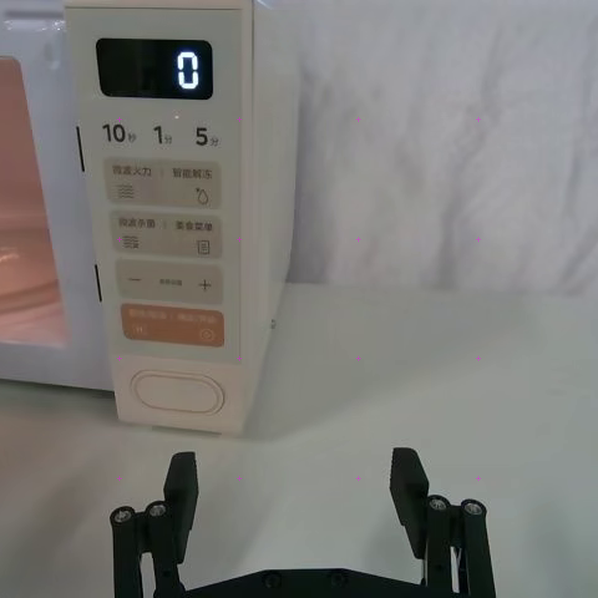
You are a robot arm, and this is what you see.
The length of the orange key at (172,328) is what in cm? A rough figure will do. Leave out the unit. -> 6
